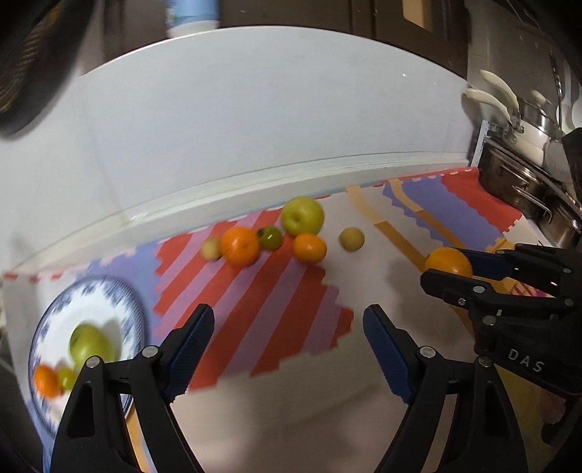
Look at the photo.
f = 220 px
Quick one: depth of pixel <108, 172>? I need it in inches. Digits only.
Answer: 7.4
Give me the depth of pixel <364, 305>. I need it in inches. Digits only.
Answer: 7.6
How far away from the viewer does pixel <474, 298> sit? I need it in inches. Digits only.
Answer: 3.4
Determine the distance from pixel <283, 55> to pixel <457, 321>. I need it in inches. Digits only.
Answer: 13.1
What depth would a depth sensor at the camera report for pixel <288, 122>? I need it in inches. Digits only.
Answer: 9.4
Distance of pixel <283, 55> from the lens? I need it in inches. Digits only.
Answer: 7.0
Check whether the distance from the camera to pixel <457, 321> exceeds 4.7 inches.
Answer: yep
